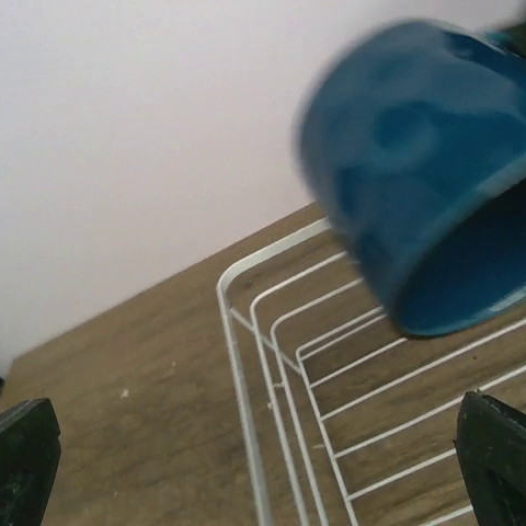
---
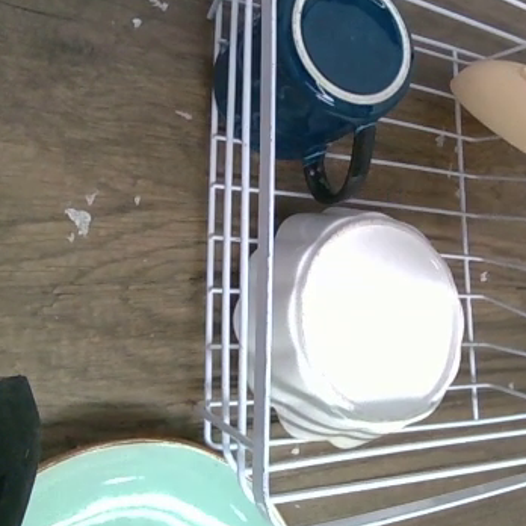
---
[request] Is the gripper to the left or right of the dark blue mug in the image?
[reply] left
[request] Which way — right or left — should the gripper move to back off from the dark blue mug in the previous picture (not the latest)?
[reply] left
